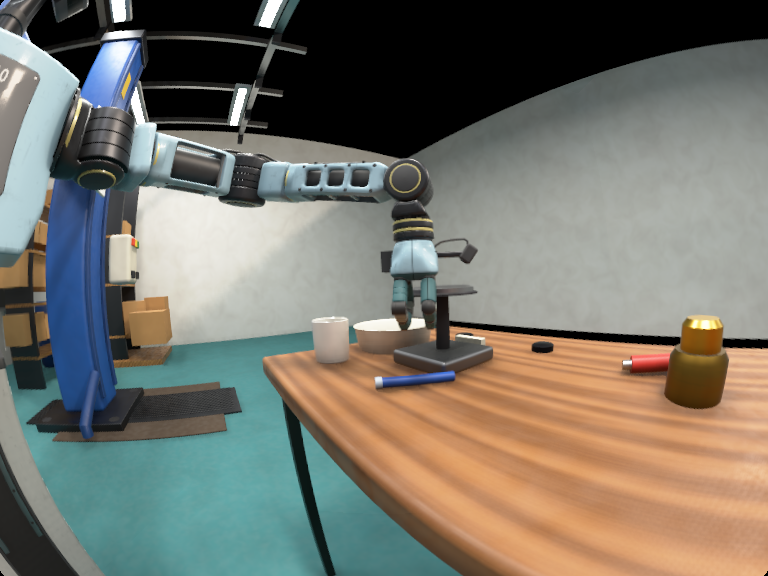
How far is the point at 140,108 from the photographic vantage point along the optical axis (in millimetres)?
2609

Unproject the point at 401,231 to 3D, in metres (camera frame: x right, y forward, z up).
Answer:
(0.024, 0.391, 0.078)

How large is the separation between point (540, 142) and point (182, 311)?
24.296 ft

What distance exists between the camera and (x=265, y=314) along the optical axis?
550.7 centimetres

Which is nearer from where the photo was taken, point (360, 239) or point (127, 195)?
point (127, 195)

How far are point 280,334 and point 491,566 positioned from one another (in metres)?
6.053

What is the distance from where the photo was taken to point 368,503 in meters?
1.031

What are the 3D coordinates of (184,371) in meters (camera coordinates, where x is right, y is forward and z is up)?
(-2.507, 2.906, -1.049)

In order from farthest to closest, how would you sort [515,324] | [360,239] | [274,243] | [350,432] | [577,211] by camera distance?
1. [360,239]
2. [274,243]
3. [515,324]
4. [577,211]
5. [350,432]

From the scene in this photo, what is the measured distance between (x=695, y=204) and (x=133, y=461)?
637.0 cm

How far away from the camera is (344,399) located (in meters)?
0.371

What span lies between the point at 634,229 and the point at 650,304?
1.147 m

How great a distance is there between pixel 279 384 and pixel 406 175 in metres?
0.400

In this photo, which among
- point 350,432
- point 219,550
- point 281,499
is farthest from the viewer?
point 281,499

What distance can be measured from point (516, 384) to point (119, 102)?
3.396m

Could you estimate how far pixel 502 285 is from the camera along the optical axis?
5.324 m

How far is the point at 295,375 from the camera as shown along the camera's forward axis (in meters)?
0.479

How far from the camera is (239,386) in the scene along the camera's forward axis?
255.6cm

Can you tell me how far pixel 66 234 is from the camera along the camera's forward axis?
1201 mm

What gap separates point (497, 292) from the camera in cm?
543.3

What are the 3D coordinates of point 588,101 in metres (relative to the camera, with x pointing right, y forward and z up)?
(3.487, 3.287, 3.180)

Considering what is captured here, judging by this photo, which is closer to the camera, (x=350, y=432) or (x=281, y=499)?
(x=350, y=432)

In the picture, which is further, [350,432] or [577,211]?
[577,211]
